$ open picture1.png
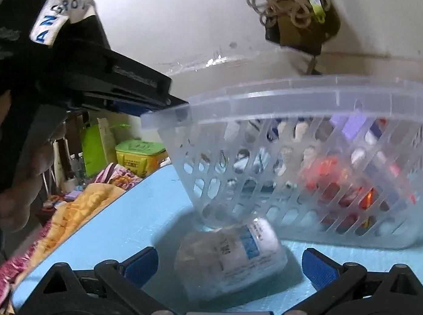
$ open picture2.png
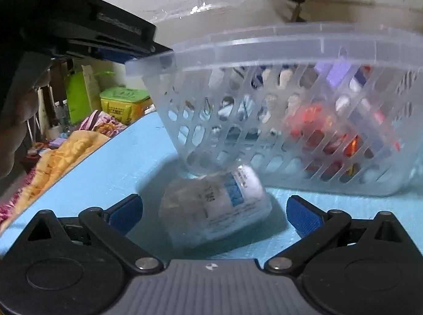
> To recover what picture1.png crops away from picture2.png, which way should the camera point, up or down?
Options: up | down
down
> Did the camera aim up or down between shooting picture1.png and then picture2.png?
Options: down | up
down
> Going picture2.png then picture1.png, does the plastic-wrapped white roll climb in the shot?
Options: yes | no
no
